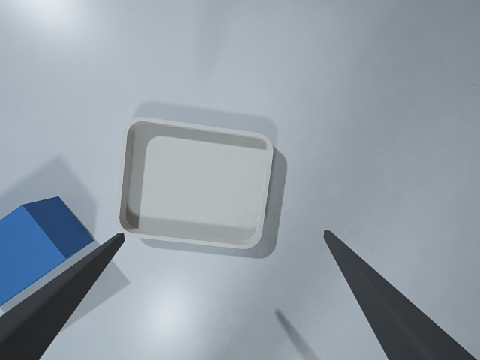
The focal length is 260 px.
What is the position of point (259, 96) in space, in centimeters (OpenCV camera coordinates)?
(1.9, -8.1, 25.7)

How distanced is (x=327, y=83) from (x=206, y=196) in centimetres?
16.3

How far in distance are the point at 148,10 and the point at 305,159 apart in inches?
8.05

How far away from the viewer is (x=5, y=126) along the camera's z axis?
246 mm

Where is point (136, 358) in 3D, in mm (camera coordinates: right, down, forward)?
(-107, 185, 273)

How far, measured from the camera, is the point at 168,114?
254 mm

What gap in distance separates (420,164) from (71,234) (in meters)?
0.347

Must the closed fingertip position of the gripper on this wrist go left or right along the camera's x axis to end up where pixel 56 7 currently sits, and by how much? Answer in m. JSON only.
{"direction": "left", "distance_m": 0.159}

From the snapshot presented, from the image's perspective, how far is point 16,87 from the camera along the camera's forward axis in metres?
0.244

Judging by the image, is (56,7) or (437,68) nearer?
(56,7)

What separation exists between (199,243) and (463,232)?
0.916 ft

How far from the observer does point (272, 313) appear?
0.909ft

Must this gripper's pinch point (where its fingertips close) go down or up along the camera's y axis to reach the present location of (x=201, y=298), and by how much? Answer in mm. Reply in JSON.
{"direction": "down", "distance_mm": 91}

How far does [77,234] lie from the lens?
0.244 metres

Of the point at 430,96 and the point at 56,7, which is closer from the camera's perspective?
the point at 56,7

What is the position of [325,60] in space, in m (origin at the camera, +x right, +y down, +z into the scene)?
(0.084, -0.117, 0.258)

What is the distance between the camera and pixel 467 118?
0.888 ft

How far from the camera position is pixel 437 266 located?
0.928 ft

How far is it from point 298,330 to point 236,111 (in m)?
0.238

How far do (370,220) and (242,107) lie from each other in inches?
6.94

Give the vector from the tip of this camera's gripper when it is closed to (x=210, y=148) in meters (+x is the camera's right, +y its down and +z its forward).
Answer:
(-0.020, -0.061, 0.111)

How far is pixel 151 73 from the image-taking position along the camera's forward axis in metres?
0.250

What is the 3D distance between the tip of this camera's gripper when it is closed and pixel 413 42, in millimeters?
272

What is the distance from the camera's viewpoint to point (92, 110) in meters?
0.250
